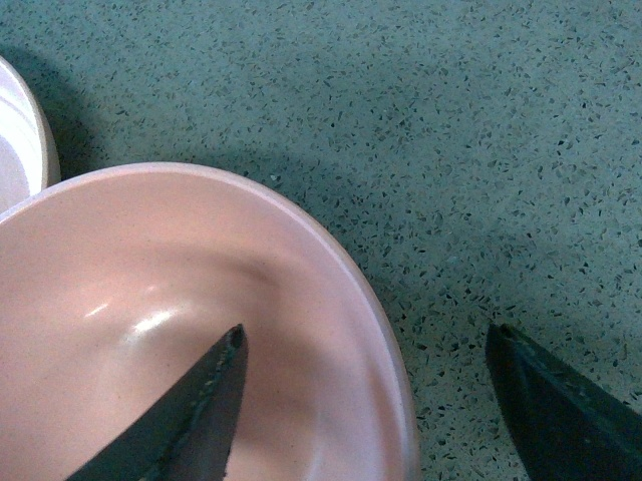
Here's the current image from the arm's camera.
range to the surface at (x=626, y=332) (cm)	12.6
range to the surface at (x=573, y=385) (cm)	7.5
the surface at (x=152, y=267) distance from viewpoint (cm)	13.4
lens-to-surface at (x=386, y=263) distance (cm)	14.4
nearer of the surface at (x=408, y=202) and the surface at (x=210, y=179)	surface at (x=210, y=179)
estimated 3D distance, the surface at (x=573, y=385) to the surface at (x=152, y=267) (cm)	12.2
